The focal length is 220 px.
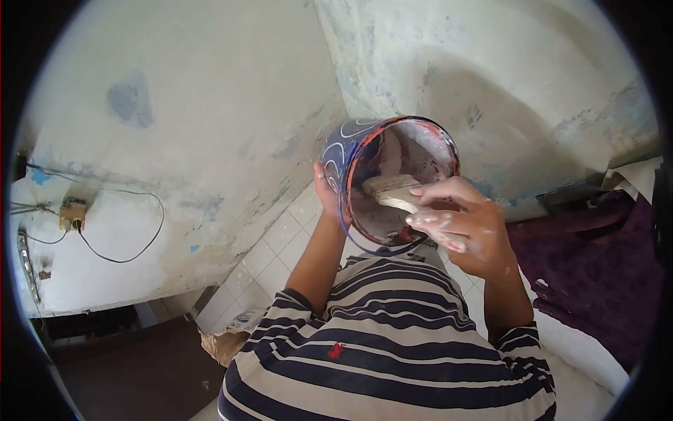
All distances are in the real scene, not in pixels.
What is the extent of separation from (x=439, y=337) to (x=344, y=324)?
0.13 meters

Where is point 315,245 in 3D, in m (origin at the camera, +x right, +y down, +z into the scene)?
(-0.047, 0.054, 0.409)

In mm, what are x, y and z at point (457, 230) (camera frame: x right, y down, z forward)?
(103, 11, 170)

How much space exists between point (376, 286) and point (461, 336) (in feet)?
0.62

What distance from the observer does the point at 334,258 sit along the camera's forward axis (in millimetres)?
420

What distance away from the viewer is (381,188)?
0.28 m

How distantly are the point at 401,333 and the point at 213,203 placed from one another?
3.149ft

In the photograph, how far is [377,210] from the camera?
354 millimetres

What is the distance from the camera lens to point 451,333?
21.7 cm

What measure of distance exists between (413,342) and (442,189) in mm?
175

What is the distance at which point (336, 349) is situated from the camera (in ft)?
0.70

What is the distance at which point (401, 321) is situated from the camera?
0.870ft

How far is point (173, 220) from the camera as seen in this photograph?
0.70 meters

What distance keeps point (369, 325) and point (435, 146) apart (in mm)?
258

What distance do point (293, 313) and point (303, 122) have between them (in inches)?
35.26

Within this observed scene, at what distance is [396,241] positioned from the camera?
27.0 cm

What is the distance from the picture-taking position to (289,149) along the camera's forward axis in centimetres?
107.6

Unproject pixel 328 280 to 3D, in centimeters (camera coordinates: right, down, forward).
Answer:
(-2.4, 12.5, 41.8)
